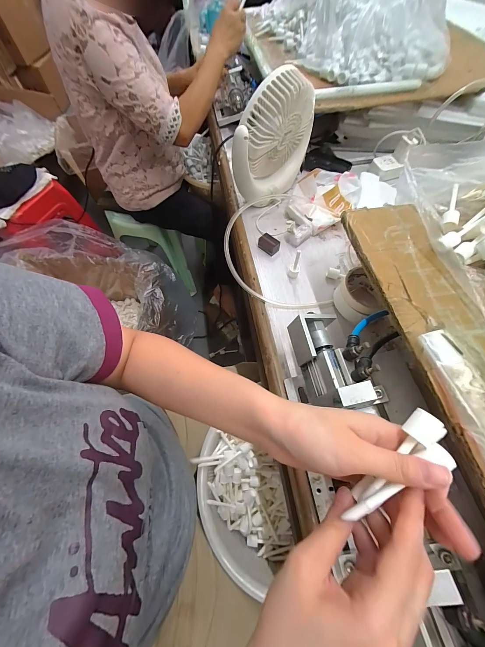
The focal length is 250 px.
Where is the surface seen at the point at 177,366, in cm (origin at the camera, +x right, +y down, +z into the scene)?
(-6.7, 4.5, 26.3)

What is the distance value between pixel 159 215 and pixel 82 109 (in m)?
0.300

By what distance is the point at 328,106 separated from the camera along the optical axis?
55.5cm

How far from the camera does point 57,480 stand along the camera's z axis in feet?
0.572

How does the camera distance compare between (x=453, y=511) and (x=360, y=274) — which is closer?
(x=453, y=511)

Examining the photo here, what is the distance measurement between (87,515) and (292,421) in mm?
162

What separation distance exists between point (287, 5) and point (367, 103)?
44.4 centimetres

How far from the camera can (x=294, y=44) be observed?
67.8cm

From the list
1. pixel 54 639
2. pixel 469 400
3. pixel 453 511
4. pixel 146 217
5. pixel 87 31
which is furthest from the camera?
pixel 146 217

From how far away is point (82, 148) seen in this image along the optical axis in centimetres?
112.2

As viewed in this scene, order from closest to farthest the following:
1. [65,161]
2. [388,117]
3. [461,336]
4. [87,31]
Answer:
1. [461,336]
2. [87,31]
3. [388,117]
4. [65,161]

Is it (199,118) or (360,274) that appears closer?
(360,274)

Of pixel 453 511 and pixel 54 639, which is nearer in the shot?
pixel 54 639

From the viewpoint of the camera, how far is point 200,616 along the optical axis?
370 mm

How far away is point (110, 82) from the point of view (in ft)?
1.779

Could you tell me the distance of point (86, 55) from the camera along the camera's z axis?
1.730 feet

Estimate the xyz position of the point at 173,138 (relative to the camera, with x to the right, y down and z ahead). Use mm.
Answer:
(-169, -452, 628)

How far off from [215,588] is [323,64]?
3.415 ft

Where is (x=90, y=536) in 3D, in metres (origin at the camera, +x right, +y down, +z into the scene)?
(-0.107, 0.150, 0.180)

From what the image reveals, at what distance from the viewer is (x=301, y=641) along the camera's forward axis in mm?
139

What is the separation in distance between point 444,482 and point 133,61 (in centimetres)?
82.7

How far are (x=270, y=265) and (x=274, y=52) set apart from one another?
60.3cm

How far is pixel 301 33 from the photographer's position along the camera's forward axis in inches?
26.49
